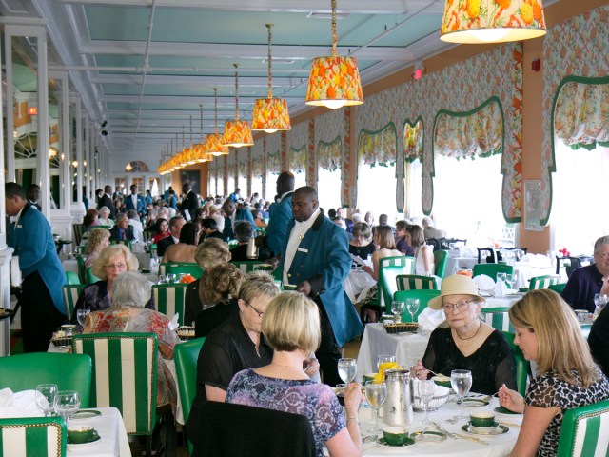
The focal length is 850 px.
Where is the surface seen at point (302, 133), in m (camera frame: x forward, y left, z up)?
(22.34, 0.06, 2.48)

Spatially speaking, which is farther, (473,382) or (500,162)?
(500,162)

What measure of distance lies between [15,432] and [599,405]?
1.76 metres

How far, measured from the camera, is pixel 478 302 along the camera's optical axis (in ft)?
13.2

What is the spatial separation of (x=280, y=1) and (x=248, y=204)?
12.7m

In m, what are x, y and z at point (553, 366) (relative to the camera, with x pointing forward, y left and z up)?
(2.92, -0.85, -0.47)

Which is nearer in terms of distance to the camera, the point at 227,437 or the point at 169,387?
the point at 227,437

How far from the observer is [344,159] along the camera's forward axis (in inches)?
718

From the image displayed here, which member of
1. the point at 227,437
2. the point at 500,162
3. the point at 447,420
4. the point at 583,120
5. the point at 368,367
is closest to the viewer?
the point at 227,437

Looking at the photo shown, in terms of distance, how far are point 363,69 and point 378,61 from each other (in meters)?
1.02

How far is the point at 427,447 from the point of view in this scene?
2.97 m

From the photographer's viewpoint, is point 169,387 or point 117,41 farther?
point 117,41

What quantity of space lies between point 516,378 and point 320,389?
1635 mm

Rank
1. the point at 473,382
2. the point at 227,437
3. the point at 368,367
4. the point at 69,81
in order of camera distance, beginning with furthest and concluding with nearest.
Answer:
1. the point at 69,81
2. the point at 368,367
3. the point at 473,382
4. the point at 227,437

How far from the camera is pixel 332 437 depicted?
2.66 metres

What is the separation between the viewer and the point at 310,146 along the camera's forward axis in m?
21.3

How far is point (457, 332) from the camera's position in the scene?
4027 millimetres

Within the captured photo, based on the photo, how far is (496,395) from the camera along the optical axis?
3691mm

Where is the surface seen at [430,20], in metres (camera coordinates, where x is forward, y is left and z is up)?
(11.63, -1.72, 2.83)

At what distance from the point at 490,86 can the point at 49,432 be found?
386 inches

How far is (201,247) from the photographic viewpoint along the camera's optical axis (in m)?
5.71

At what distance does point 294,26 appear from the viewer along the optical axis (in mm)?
12133

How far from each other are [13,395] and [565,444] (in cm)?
184
